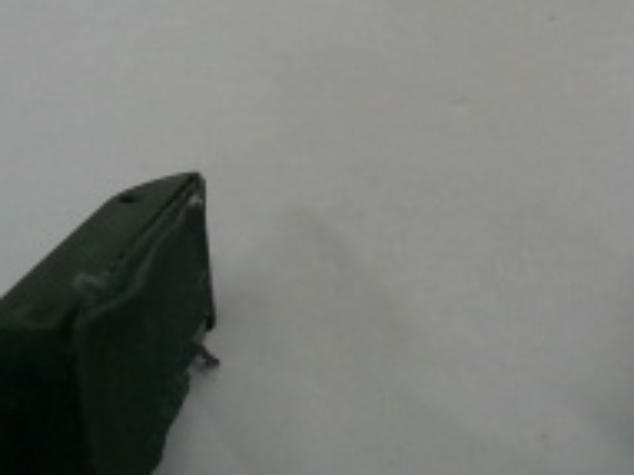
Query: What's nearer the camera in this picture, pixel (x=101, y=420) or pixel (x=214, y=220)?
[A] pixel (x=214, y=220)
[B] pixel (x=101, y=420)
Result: [B] pixel (x=101, y=420)
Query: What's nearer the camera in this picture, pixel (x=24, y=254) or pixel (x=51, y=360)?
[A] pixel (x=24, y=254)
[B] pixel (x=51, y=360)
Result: [B] pixel (x=51, y=360)
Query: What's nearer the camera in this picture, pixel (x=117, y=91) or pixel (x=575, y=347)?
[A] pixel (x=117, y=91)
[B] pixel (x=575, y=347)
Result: [B] pixel (x=575, y=347)
